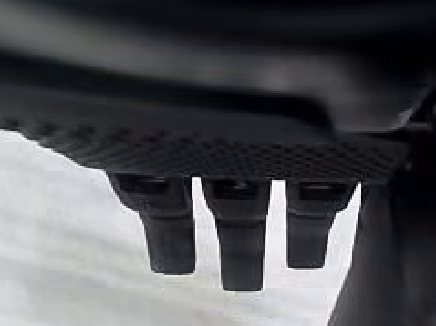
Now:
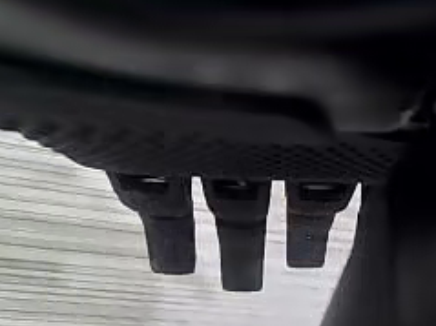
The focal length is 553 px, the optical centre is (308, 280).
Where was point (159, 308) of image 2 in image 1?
out of view
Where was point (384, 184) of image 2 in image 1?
on the gripper
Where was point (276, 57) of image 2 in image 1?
on the gripper
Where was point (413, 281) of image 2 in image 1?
on the gripper
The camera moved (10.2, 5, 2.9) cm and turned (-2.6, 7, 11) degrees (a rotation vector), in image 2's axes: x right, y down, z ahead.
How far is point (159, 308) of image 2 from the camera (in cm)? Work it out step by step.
Match in image 1: out of view, so can't triangulate
Estimated depth ≈ 53.5 cm
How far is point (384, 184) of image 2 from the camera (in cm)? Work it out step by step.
Match in image 1: it moves with the camera, so can't triangulate
Estimated depth ≈ 7.8 cm
